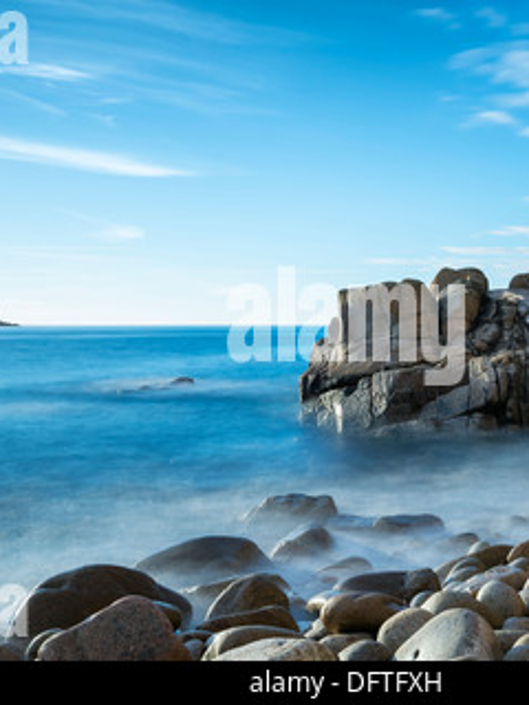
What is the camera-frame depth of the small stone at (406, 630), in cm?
324.0
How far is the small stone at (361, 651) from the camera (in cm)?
299.0
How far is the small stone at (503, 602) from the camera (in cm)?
359.2
